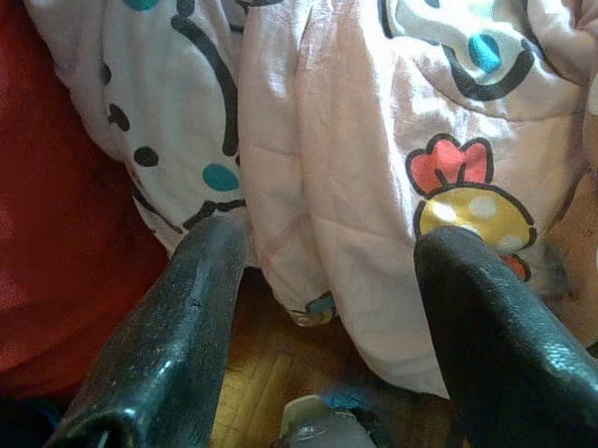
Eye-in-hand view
How far does the camera sit from point column 292, row 161? Round it.
10 inches
Can you estimate how far point column 419, row 115 is from point column 72, row 146? Round it.
11 inches
Seen from the camera, which is farther off, the wooden floor at column 253, row 393 or point column 157, row 148?
the wooden floor at column 253, row 393
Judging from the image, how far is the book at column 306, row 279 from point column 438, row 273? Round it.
can't see any book
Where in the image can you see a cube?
no cube in view
